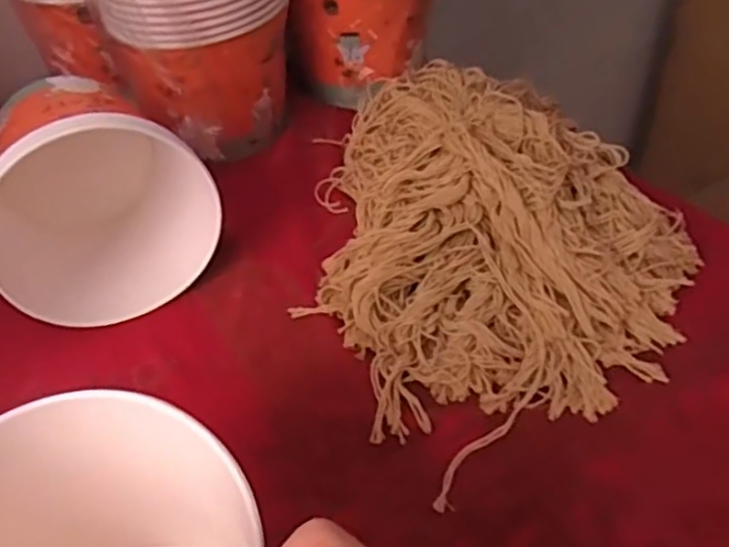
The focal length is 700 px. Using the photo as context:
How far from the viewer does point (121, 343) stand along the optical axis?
51.9cm

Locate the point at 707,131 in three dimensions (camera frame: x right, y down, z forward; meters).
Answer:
(0.774, -0.320, 1.632)

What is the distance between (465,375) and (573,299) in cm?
9.3

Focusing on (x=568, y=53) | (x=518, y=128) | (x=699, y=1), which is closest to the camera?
(x=518, y=128)

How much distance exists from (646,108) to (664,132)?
2.90 inches

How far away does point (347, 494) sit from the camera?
0.424 meters

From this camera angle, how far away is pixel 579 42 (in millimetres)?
1878

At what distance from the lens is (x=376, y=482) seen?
0.430 m

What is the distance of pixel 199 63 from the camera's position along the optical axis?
589mm

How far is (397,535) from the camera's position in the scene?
1.337 feet

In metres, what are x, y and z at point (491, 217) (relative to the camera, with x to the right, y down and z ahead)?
(0.094, -0.041, 0.526)

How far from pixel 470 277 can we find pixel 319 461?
17.6cm

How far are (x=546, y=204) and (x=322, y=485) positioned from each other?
9.94 inches

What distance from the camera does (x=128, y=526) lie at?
347mm

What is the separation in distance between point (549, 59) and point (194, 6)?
161.2 centimetres

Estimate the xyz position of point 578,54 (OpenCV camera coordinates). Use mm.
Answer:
(569, -585, 1907)

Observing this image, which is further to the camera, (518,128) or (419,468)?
(518,128)

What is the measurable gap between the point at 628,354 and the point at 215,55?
15.88 inches

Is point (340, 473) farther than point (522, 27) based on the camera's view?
No

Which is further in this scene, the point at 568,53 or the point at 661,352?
the point at 568,53

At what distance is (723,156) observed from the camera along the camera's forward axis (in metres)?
1.626

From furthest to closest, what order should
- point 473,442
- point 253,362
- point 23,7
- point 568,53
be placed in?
point 568,53 → point 23,7 → point 253,362 → point 473,442

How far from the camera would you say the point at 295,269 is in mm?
563
